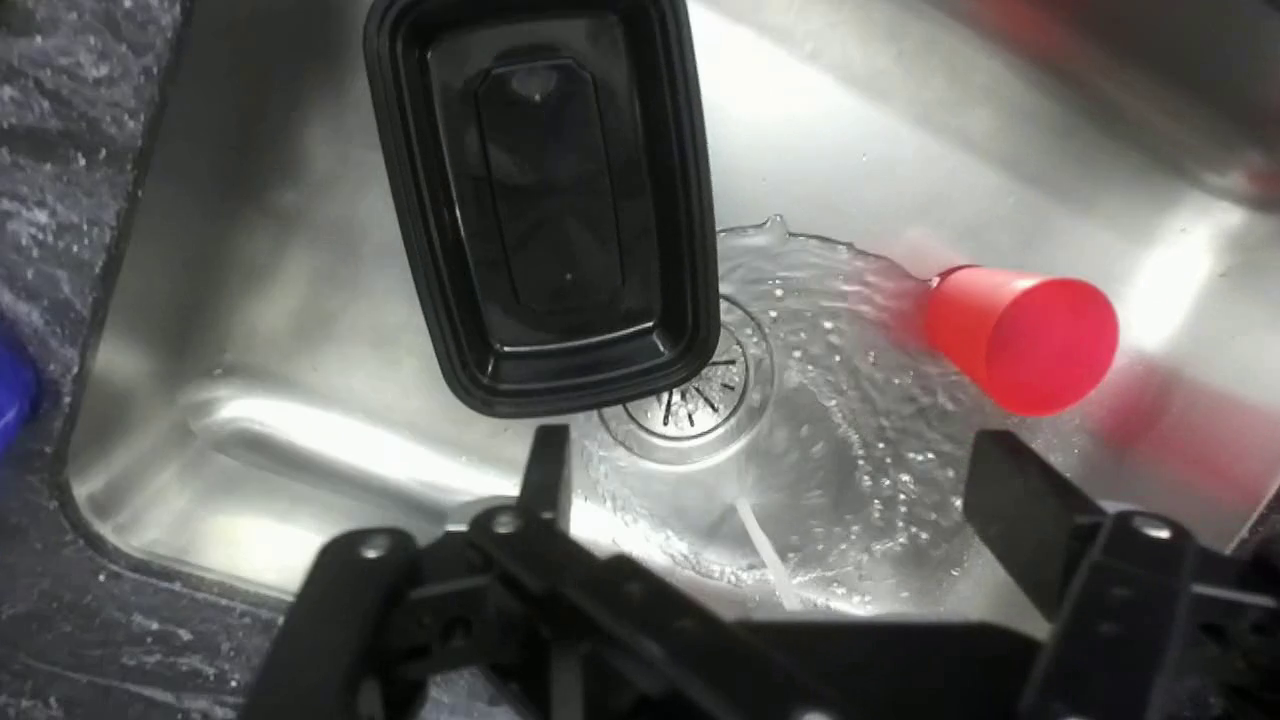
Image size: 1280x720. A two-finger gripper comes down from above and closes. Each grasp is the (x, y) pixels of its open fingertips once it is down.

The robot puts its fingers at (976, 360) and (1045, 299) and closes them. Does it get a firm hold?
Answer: No

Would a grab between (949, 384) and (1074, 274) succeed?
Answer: Yes

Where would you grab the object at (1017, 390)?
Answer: [[974, 401], [1061, 260]]

